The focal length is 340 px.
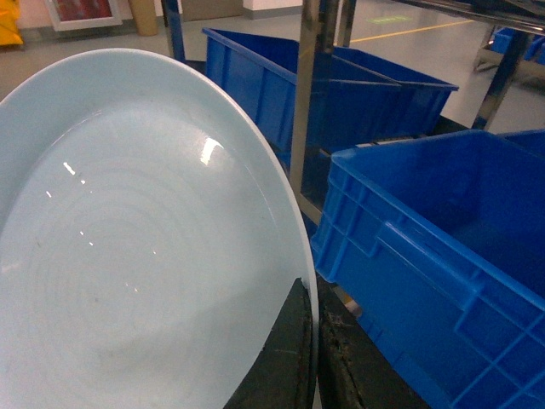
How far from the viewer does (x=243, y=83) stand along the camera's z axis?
84.1cm

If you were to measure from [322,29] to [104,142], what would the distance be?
44.0 cm

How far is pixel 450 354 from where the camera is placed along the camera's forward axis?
343 millimetres

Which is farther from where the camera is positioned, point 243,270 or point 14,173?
point 14,173

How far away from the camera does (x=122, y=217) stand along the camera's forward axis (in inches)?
5.22

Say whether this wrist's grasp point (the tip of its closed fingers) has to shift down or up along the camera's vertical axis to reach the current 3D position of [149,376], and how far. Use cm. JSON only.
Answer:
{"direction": "down", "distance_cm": 3.5}

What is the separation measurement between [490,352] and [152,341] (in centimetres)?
31.2

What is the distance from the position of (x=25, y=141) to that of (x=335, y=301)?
13.8cm

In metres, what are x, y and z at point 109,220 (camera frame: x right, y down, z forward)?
(-0.067, 0.003, 0.134)

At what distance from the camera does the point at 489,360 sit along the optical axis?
308 millimetres

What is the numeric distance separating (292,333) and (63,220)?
11.6 cm

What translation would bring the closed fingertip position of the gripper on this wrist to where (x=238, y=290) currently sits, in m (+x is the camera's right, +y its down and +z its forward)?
(-0.022, 0.003, 0.012)

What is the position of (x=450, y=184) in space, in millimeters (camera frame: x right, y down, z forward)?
(352, -57, 696)

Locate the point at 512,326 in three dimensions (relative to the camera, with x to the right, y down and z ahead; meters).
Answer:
(0.199, 0.098, 0.288)

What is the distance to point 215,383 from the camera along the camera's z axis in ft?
0.365

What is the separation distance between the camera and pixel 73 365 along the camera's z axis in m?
0.130

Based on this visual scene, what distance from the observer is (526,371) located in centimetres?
28.9

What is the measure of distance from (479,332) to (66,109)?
0.356 metres

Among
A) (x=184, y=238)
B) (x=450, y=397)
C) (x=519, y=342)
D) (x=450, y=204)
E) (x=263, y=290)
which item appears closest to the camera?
(x=263, y=290)

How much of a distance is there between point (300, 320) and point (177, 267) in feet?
0.200

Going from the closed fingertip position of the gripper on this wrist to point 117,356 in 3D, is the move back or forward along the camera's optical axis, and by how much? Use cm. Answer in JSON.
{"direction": "forward", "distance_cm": 2.5}

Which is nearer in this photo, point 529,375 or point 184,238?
point 184,238

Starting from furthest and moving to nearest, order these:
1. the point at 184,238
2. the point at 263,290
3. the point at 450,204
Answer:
the point at 450,204
the point at 184,238
the point at 263,290

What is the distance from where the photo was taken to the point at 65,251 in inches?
5.47

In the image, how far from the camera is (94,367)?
0.128m

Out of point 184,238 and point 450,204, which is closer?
point 184,238

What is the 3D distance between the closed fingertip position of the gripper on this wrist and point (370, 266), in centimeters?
32.2
